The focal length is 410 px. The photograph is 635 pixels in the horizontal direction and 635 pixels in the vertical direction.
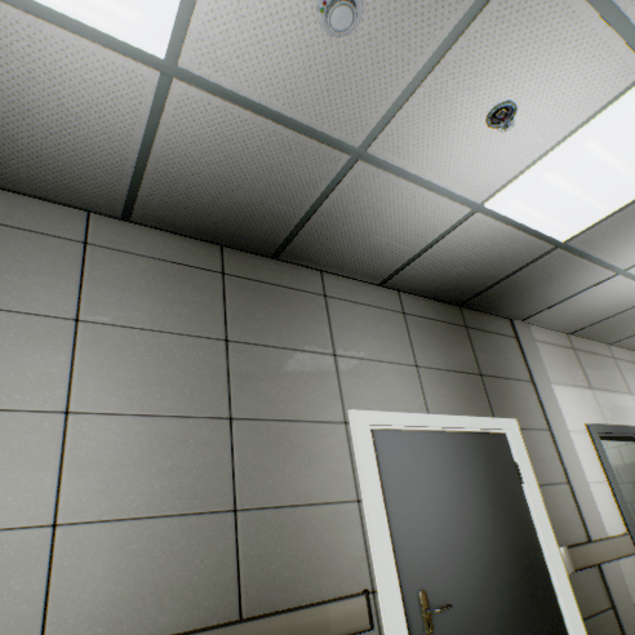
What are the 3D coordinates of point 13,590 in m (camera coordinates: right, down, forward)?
(-1.17, 1.05, 1.43)

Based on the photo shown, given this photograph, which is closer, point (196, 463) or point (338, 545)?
point (196, 463)

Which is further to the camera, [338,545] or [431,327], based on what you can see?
[431,327]

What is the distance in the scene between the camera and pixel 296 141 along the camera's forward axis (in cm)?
217

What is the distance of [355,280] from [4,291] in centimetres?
236

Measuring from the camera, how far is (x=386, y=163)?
2.41 meters

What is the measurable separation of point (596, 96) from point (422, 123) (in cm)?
86

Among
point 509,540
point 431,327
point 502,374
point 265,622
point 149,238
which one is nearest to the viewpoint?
point 265,622

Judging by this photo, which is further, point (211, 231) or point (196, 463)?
point (211, 231)

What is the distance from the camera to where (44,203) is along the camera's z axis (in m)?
2.25

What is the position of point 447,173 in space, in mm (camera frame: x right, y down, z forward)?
(742, -820, 2532)

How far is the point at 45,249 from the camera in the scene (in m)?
2.13

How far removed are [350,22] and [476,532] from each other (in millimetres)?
3051

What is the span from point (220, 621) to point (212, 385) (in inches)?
45.3

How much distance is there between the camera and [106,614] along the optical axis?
1.55 meters

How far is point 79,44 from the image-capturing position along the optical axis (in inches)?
64.4

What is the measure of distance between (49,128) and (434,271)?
8.92 feet

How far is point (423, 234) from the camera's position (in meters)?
3.01

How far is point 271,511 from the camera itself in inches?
84.1

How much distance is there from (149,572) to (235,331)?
1.37 meters

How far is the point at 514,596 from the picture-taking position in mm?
2779

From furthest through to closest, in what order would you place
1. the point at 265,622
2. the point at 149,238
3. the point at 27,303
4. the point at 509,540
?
the point at 509,540 → the point at 149,238 → the point at 27,303 → the point at 265,622

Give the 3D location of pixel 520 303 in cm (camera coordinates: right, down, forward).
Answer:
(198, -11, 422)
